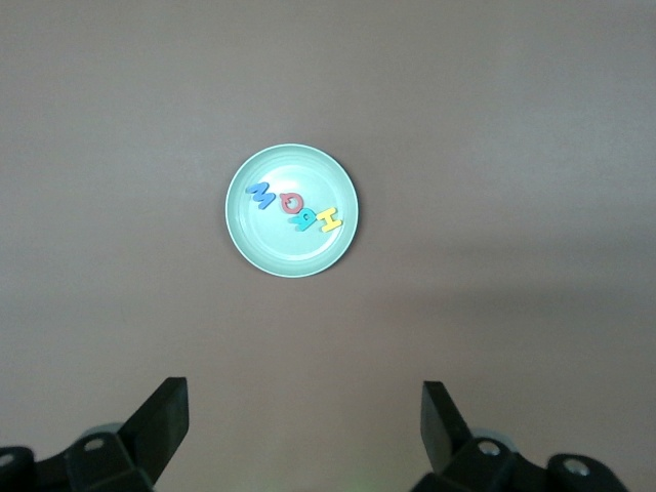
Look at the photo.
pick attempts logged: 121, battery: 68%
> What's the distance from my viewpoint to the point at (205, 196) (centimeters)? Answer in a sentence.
Relative to the camera, the point at (205, 196) sits at a depth of 61.9 centimetres.
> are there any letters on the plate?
yes, there are a few
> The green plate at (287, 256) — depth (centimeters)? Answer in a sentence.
From the look of it, the green plate at (287, 256) is 62.2 centimetres from the camera.
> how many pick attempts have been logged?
121 pick attempts have been logged.
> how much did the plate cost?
i can't tell the price of the plate from a photo.
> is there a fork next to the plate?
no, there's no fork in view.
